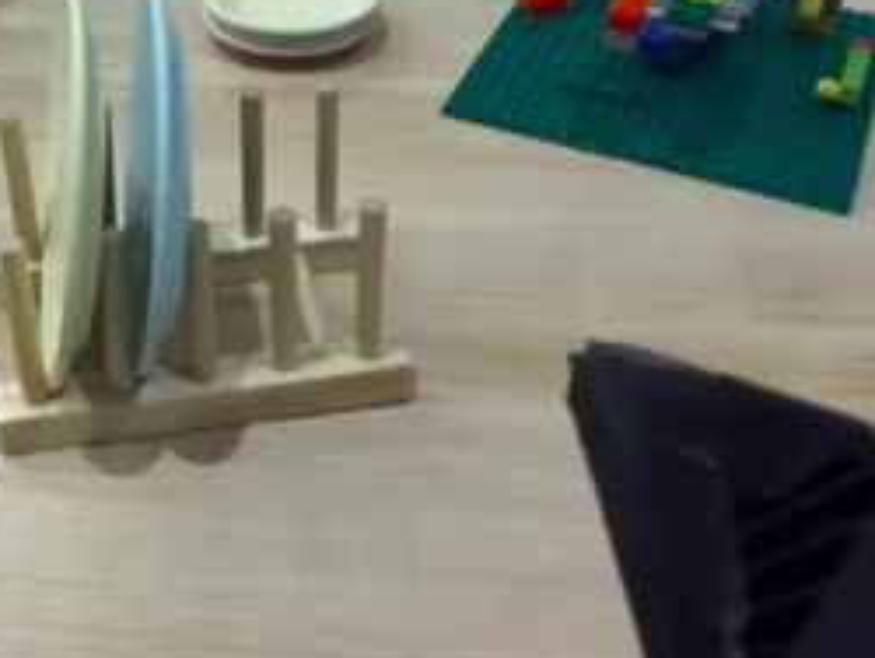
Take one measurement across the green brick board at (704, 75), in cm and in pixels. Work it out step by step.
Actual size ≈ 15.7 cm
Edges: (501, 25), (868, 116)
Size in the image = sqrt((868 - 501)^2 + (116 - 25)^2) = 378 px
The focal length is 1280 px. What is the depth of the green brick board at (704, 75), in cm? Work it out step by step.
Distance from the camera = focal length * actual size / size in the image = 1280 * 15.7 / 378 = 53.2 cm
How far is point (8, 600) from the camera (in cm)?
34.2
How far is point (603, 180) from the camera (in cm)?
49.1
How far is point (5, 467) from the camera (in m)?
0.38
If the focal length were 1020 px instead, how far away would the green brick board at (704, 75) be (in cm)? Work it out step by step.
Distance from the camera = focal length * actual size / size in the image = 1020 * 15.7 / 378 = 42.4 cm
